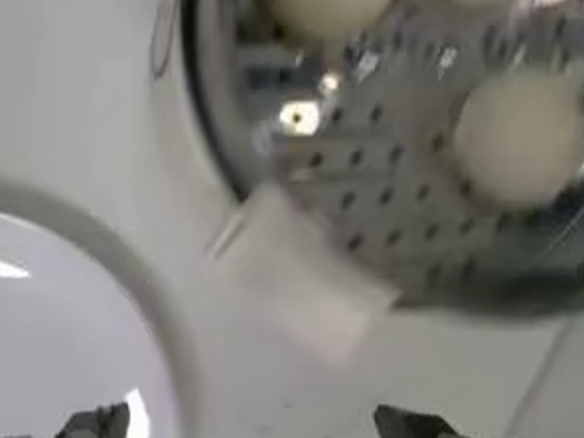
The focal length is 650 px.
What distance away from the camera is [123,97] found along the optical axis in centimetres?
46.4

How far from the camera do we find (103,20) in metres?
0.461

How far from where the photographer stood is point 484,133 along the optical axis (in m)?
0.378

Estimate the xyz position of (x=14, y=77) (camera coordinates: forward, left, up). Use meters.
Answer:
(0.436, 0.192, 0.098)

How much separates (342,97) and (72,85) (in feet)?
0.664

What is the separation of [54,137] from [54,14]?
85 mm

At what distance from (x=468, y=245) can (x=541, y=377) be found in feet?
0.883

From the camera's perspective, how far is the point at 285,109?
35.6 cm

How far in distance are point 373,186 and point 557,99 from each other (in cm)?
11.3

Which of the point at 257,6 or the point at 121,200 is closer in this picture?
the point at 257,6

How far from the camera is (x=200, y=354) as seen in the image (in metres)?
0.479

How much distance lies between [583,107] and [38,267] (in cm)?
36.6

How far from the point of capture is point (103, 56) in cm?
46.0

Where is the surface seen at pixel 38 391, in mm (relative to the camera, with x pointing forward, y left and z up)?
(430, 178, -121)

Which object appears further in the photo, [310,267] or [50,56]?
[50,56]

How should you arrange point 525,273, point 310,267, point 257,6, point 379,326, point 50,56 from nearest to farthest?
point 310,267 → point 257,6 → point 525,273 → point 50,56 → point 379,326

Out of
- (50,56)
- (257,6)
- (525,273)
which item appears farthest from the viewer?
(50,56)

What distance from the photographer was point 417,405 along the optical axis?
549 millimetres

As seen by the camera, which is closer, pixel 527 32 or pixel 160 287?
pixel 527 32

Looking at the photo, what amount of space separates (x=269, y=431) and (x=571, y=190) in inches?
10.80

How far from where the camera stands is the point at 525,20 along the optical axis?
0.413 meters

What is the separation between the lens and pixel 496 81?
39.5 cm

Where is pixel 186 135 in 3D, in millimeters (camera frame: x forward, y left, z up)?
(482, 80, 62)
